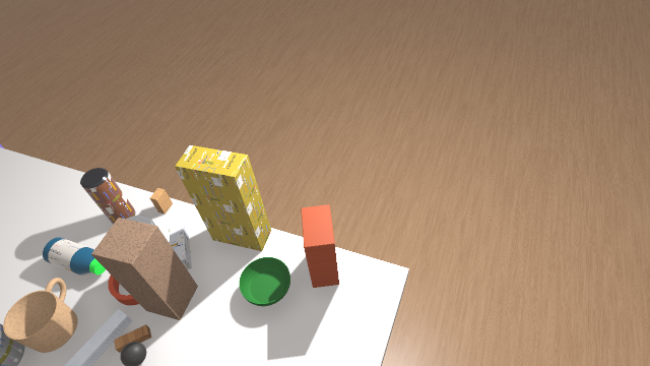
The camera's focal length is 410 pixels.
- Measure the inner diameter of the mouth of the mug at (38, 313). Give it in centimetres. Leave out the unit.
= 8.2
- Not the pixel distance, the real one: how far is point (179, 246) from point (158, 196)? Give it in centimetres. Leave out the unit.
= 13.5
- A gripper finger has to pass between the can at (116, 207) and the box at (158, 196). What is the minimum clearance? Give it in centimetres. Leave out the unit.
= 5.0
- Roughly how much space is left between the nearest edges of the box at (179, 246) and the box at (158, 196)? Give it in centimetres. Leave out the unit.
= 7.4
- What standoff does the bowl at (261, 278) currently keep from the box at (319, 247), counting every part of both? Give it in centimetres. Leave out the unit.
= 3.6
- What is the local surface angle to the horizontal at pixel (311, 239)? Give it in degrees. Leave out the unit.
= 0
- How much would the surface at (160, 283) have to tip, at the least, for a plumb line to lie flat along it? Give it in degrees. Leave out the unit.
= 0
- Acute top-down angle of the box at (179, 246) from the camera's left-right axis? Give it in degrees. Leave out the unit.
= 74
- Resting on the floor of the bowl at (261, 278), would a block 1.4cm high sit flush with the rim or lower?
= Yes.
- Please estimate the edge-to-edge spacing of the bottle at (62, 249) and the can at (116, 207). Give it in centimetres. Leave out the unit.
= 7.2
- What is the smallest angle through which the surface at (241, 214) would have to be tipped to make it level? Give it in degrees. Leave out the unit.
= 90
